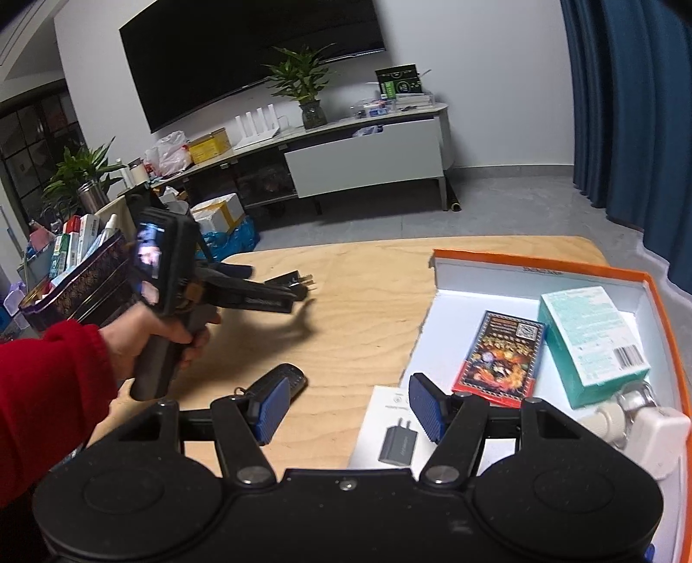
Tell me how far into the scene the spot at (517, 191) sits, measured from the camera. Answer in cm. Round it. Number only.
133
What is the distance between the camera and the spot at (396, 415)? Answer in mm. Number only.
204
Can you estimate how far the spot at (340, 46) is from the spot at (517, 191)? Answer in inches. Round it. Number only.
42
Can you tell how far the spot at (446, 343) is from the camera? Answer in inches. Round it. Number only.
11
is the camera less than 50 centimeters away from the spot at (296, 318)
yes
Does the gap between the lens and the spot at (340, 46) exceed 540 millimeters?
yes
